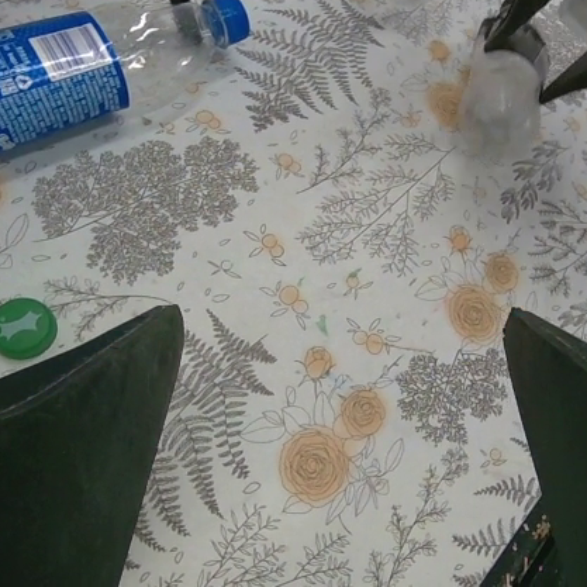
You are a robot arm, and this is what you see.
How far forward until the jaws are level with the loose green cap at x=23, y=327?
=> Approx. 6.3 centimeters.
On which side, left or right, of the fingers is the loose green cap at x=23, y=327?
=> I'd say left.
